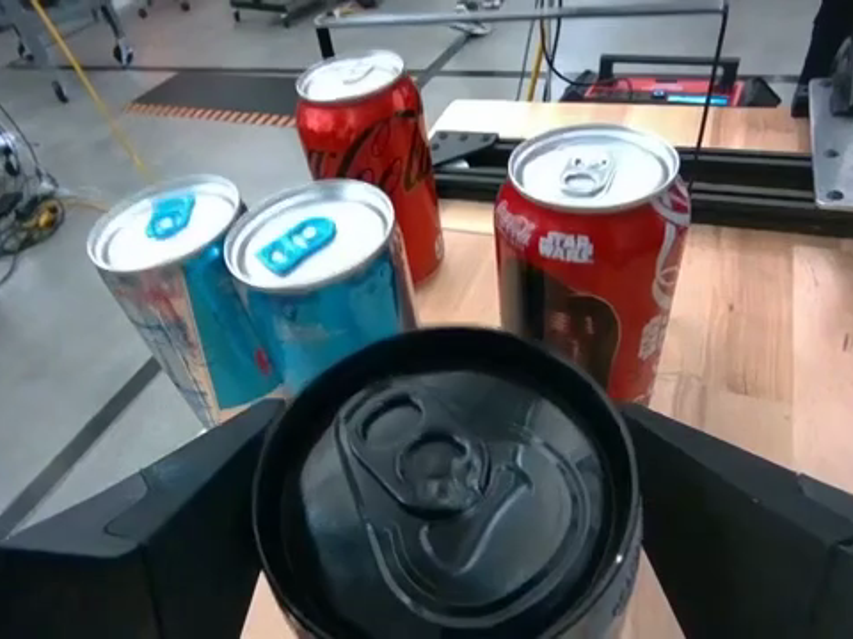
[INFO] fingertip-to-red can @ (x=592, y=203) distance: 9.9 cm
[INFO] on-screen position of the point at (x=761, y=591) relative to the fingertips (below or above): below
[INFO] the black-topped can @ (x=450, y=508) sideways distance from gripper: 0.3 cm to the left
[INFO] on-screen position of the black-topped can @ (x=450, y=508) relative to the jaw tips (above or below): below
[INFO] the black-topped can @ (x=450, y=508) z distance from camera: 7.8 cm
